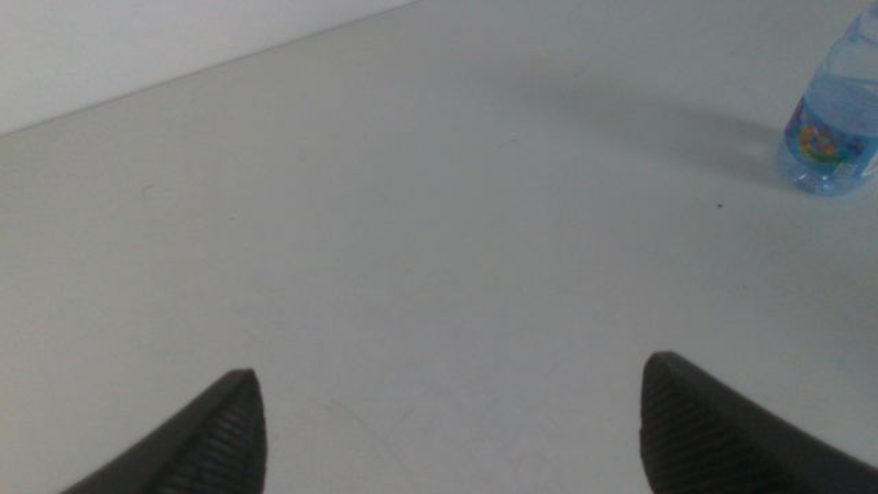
Q: What's the sideways correction so the jaws line up with the bottle at column 830, row 131? A rough figure will do.
A: right: 240 millimeters
Q: Along the approach direction, how far must the gripper still advance to reach the bottle at column 830, row 131? A rough figure will do.
A: 284 millimeters
